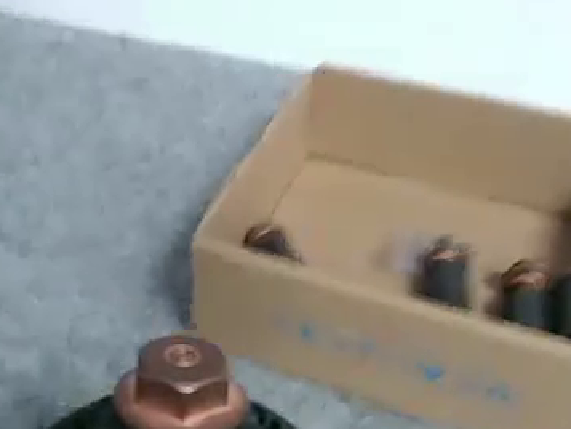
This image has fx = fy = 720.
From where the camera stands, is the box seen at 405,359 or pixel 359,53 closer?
The box seen at 405,359

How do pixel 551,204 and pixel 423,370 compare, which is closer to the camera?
Pixel 423,370

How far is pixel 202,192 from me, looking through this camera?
0.355 m

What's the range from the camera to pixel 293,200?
0.351 m

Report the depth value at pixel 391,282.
0.311 m

